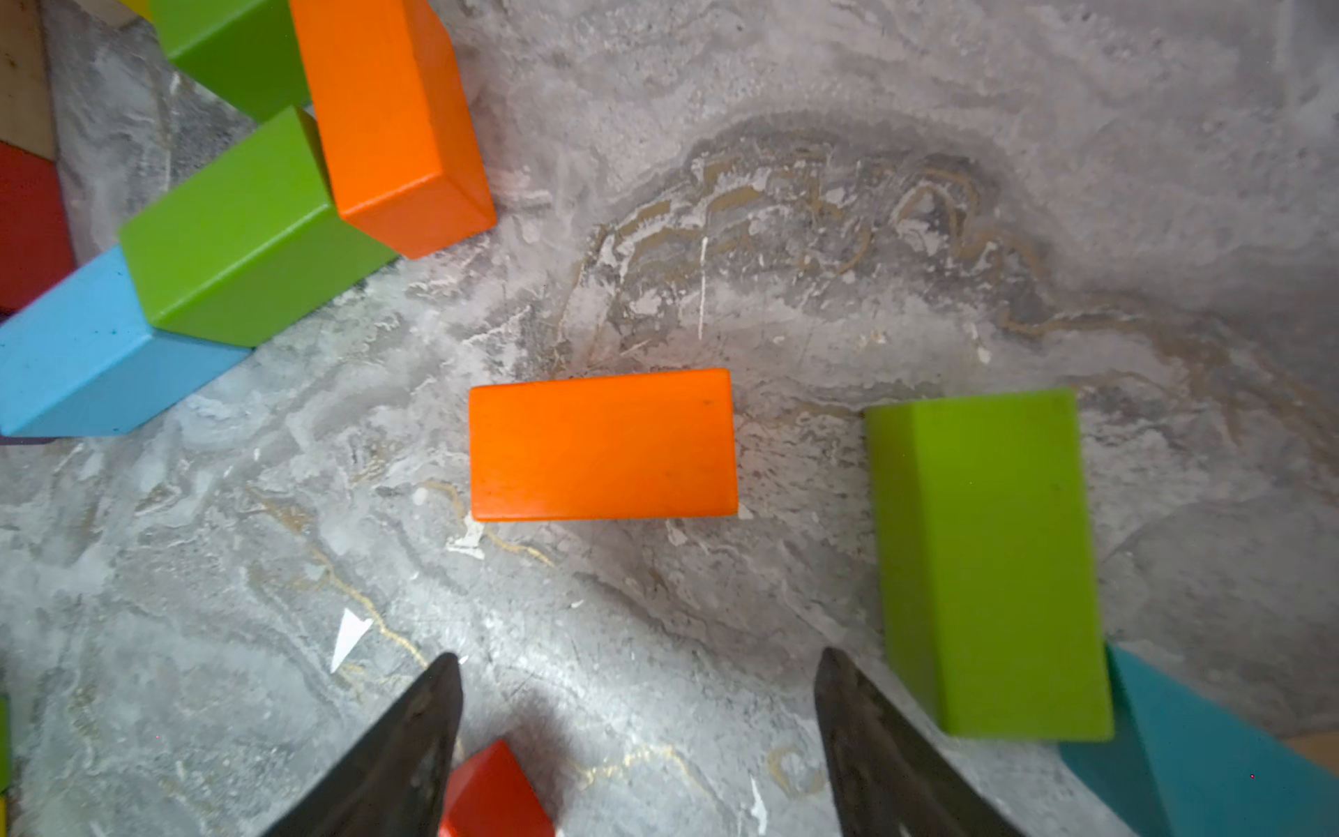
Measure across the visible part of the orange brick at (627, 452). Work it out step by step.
Real span ~ 6.0 cm
Opposite edges: (469, 466), (735, 444)
Span in pixels = sqrt((735 - 469)**2 + (466 - 444)**2) = 267 px
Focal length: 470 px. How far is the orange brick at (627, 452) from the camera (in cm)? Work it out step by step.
Distance = focal length * real span / span in pixels = 470 * 6.0 / 267 = 10.6 cm
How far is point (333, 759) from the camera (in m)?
0.142
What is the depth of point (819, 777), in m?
0.120
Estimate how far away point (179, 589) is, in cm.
15.2
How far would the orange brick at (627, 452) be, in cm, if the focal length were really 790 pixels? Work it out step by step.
Distance = focal length * real span / span in pixels = 790 * 6.0 / 267 = 17.8 cm
